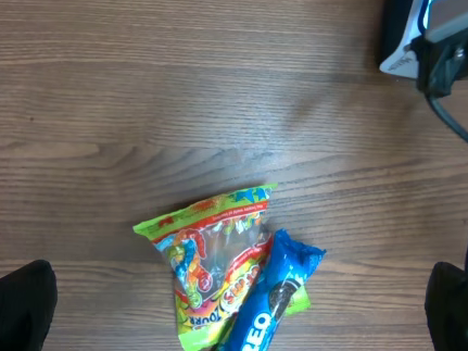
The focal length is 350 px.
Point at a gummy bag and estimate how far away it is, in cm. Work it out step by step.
Position in the image: (211, 237)
Edges: (203, 201), (240, 306)
Size in pixels = sqrt((240 - 203)^2 + (306 - 201)^2) = 111 px
Physical size: about 11.2 cm
Depth = focal length * physical size / size in pixels = 350 * 11.2 / 111 = 35.3 cm
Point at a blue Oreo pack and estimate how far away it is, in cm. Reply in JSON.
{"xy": [295, 258], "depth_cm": 34.2}
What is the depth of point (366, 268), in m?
0.403
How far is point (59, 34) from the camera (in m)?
0.374
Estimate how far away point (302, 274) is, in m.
0.341
